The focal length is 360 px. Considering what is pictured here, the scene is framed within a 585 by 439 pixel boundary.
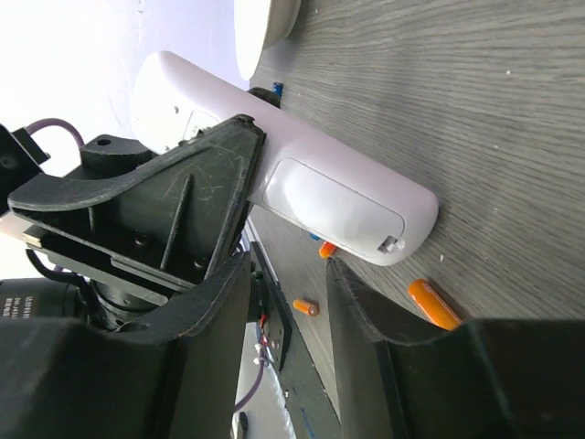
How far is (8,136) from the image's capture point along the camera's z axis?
192 millimetres

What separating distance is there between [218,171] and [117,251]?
0.06 metres

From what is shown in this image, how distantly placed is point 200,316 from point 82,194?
0.11 m

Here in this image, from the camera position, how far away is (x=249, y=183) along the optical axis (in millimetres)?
144

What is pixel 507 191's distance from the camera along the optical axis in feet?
0.41

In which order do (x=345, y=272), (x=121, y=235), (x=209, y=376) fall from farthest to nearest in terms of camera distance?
(x=121, y=235) → (x=345, y=272) → (x=209, y=376)

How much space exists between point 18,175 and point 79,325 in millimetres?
206

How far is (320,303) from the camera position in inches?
11.88

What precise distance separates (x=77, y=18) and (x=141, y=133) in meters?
0.53

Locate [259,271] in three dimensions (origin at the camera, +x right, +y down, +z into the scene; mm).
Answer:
(-46, 69, 479)

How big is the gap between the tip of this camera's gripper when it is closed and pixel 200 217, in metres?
0.04

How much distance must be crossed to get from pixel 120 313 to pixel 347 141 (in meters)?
0.18

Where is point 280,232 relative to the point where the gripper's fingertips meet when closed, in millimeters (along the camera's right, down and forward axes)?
(-13, -2, 265)

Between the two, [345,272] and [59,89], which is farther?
[59,89]

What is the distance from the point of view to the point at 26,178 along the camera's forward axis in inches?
7.77

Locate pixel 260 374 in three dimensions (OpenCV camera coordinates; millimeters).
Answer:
(-45, 208, 479)

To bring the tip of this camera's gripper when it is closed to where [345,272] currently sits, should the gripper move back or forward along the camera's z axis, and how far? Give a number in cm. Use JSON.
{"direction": "back", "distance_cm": 3.0}

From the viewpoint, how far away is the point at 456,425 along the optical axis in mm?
39

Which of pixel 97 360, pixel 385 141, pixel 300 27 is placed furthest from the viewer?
pixel 300 27

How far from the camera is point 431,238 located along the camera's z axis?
0.540 ft

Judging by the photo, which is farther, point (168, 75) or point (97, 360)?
point (168, 75)

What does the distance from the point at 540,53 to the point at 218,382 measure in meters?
0.14

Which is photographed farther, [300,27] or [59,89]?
[59,89]

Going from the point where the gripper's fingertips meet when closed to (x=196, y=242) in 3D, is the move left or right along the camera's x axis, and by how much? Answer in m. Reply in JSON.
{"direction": "left", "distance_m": 0.042}

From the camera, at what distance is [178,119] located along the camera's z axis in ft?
0.47

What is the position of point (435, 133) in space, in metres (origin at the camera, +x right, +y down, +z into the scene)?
(0.064, -0.039, 0.161)

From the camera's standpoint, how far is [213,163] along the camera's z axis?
140 mm
